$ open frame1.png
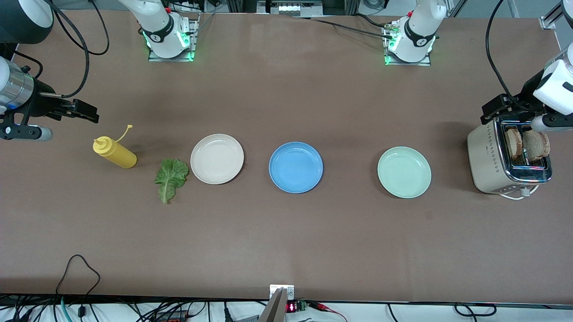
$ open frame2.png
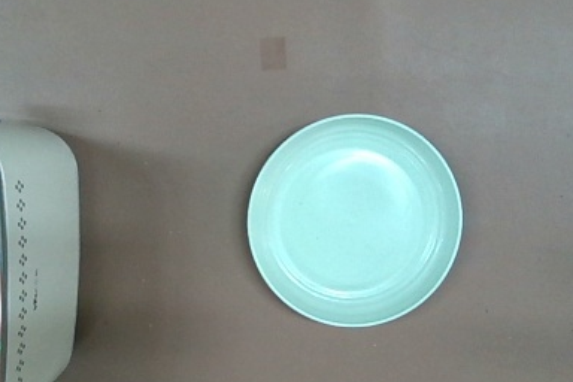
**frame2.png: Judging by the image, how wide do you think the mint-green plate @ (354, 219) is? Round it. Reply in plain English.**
I'd put it at 20 cm.

